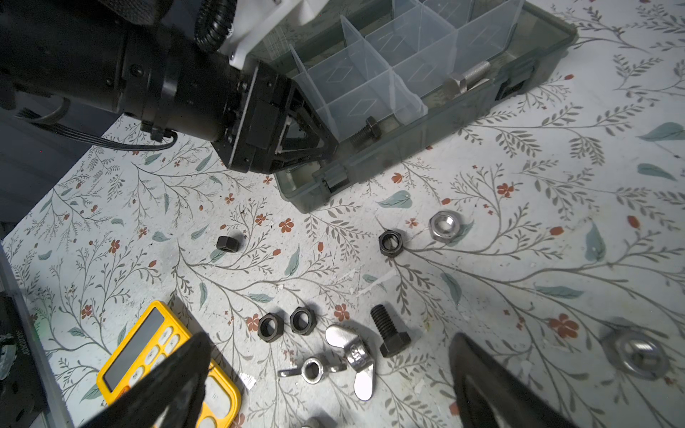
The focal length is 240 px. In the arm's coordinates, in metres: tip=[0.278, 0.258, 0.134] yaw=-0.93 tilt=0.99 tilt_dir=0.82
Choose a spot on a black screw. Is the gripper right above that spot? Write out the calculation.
Black screw: at (396, 341)
Spot straight below the gripper: (364, 346)
Offset right in the image ≈ 0.025 m
Offset up in the image ≈ 0.004 m
Image right, in the arm's axes = (cos(yaw), sin(yaw)) = (cos(-0.93), sin(-0.93)) = (0.598, -0.802)
Image up, in the arm's axes = (-sin(yaw), cos(yaw)) = (0.802, 0.598)
Move = offset right × image right + offset up × image up = 0.025 × (0.598, -0.802) + 0.004 × (0.802, 0.598) = (0.018, -0.018) m
New position = tip + move = (0.278, 0.258) + (0.018, -0.018) = (0.296, 0.240) m
Length of the move = √(0.018² + (-0.018)²) = 0.025 m
Lined up (within 0.02 m)? 0.025 ≥ 0.02, so no
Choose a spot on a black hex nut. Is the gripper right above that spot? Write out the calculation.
Black hex nut: at (300, 327)
Spot straight below the gripper: (364, 346)
Offset right in the image ≈ -0.057 m
Offset up in the image ≈ 0.015 m
Image right, in the arm's axes = (cos(yaw), sin(yaw)) = (cos(-0.93), sin(-0.93)) = (0.598, -0.802)
Image up, in the arm's axes = (-sin(yaw), cos(yaw)) = (0.802, 0.598)
Move = offset right × image right + offset up × image up = -0.057 × (0.598, -0.802) + 0.015 × (0.802, 0.598) = (-0.022, 0.055) m
New position = tip + move = (0.278, 0.258) + (-0.022, 0.055) = (0.256, 0.313) m
Length of the move = √((-0.022)² + 0.055²) = 0.059 m
Lined up (within 0.02 m)? 0.059 ≥ 0.02, so no
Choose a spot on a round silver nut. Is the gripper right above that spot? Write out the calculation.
Round silver nut: at (443, 225)
Spot straight below the gripper: (364, 346)
Offset right in the image ≈ 0.079 m
Offset up in the image ≈ 0.093 m
Image right, in the arm's axes = (cos(yaw), sin(yaw)) = (cos(-0.93), sin(-0.93)) = (0.598, -0.802)
Image up, in the arm's axes = (-sin(yaw), cos(yaw)) = (0.802, 0.598)
Move = offset right × image right + offset up × image up = 0.079 × (0.598, -0.802) + 0.093 × (0.802, 0.598) = (0.122, -0.008) m
New position = tip + move = (0.278, 0.258) + (0.122, -0.008) = (0.400, 0.250) m
Length of the move = √(0.122² + (-0.008)²) = 0.122 m
Lined up (within 0.02 m)? 0.122 ≥ 0.02, so no
